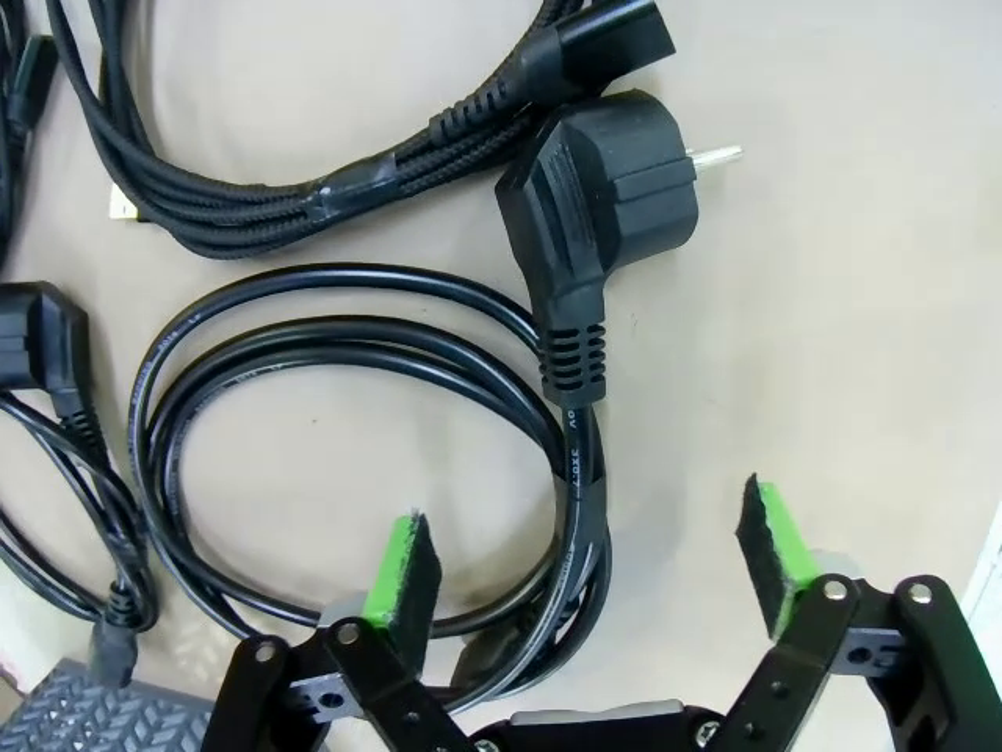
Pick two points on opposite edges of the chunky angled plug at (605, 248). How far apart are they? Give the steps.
Real span ≈ 3.9 cm
Edge pixels: (521, 269), (694, 227)
Span in the image = √((694 − 521)² + (269 − 227)²) = 178 px
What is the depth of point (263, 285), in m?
0.146
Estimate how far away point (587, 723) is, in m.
0.074
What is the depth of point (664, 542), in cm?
17.5
